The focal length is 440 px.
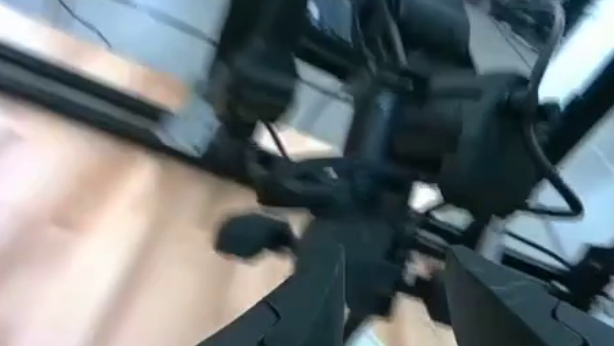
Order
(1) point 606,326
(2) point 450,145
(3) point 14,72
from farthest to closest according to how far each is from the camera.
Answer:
(3) point 14,72 > (2) point 450,145 > (1) point 606,326

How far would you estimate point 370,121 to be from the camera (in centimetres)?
27.4

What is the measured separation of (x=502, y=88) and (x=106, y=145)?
0.459 meters

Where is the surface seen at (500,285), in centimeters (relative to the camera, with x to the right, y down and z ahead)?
(3.6, 2.1, 7.6)

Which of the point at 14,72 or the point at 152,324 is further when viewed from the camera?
the point at 14,72

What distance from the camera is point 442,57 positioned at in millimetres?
279

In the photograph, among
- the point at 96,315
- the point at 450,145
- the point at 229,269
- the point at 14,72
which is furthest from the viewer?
the point at 14,72

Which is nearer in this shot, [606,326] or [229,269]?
[606,326]

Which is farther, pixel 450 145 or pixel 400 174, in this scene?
pixel 400 174

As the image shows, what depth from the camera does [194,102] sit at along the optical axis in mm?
582

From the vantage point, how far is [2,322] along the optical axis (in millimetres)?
354

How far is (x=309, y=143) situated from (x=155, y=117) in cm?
22.6

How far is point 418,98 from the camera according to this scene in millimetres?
253

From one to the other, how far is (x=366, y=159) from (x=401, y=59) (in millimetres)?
64

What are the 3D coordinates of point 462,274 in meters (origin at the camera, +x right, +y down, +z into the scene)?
(0.032, 0.021, 0.088)

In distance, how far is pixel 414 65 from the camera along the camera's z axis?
0.256 m

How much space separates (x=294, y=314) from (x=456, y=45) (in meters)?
0.256

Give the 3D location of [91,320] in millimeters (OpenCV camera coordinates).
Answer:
(-176, 122, 378)

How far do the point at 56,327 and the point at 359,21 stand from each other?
330 mm

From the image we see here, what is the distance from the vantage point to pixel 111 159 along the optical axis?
522 millimetres

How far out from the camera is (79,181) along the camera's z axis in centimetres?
48.3

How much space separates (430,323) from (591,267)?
0.320m

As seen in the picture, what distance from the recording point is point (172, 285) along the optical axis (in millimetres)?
431
